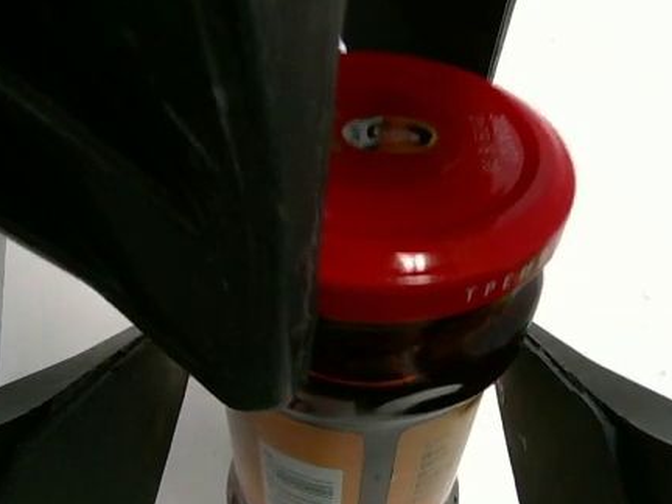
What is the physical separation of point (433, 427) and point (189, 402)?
0.18 meters

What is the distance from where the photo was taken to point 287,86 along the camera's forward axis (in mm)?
47

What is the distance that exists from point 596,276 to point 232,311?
27.4 centimetres

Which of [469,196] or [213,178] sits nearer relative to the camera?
[213,178]

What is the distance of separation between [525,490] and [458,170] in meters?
0.07

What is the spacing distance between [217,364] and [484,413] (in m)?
0.21

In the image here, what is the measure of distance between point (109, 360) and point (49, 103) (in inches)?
2.46

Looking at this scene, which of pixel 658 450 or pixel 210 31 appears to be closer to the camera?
pixel 210 31

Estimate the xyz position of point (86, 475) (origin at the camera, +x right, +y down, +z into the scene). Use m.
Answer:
(-0.039, 0.035, 0.097)

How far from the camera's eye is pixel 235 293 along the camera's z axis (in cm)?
6.7

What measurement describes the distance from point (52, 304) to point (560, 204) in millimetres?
261

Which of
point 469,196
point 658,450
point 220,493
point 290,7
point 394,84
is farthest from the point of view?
point 220,493

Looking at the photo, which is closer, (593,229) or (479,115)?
(479,115)

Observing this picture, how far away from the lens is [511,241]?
0.08m

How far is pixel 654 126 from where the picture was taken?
364 mm

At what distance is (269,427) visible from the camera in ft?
0.35

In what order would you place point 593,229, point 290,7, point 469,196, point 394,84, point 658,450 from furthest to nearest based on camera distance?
point 593,229 → point 394,84 → point 469,196 → point 658,450 → point 290,7

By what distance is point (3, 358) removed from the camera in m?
0.27

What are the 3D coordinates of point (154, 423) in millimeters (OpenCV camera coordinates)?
(-37, 35, 126)

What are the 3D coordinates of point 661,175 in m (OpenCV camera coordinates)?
(0.189, -0.045, 0.342)

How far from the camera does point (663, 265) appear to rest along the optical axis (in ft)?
1.01

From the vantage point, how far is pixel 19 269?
297 mm

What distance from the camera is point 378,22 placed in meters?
0.12
